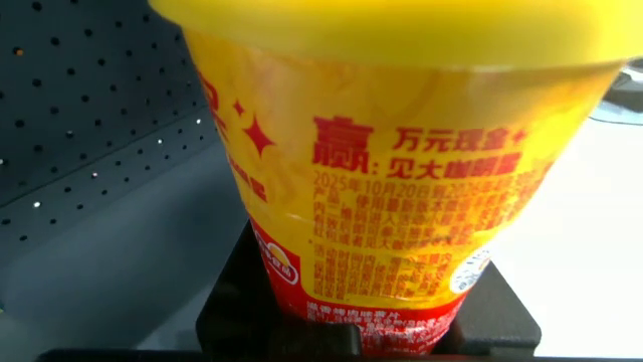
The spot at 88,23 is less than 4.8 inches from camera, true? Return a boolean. false
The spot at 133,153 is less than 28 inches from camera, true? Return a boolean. true
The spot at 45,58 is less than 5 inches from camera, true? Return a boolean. false
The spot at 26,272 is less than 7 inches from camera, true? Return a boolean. false
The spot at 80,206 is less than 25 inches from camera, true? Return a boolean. true
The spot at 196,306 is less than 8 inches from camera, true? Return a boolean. false
